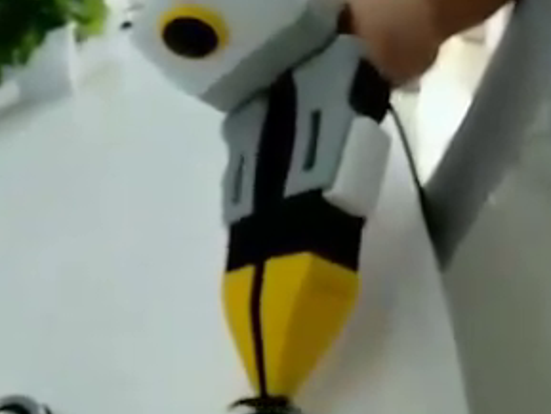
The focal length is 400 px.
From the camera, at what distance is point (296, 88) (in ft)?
0.52

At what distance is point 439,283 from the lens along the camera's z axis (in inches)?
7.58

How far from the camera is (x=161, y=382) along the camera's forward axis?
0.16 meters

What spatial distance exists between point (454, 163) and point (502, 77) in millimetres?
64

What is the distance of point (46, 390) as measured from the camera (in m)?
0.15

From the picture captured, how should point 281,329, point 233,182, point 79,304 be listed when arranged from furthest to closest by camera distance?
1. point 79,304
2. point 233,182
3. point 281,329

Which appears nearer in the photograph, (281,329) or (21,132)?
(281,329)

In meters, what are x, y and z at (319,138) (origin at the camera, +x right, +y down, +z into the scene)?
(0.015, -0.023, 0.136)

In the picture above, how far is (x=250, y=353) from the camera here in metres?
0.13

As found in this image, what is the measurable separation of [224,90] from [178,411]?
13.7cm

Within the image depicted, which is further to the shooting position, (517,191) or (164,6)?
(517,191)

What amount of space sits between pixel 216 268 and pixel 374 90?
0.421ft

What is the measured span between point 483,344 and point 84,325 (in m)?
0.21

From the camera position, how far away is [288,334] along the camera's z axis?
4.78 inches

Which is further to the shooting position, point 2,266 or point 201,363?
point 2,266

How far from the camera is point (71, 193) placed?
0.32 meters

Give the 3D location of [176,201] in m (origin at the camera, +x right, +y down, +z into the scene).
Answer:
(-0.070, -0.005, 0.284)

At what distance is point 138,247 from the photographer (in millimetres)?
243

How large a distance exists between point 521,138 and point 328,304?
164mm

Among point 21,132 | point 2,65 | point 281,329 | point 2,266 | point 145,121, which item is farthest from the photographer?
point 2,65

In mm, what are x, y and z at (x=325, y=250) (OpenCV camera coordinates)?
(16, 14, 127)

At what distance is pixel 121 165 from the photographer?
353 millimetres

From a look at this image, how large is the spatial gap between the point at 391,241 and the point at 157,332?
5.36 inches
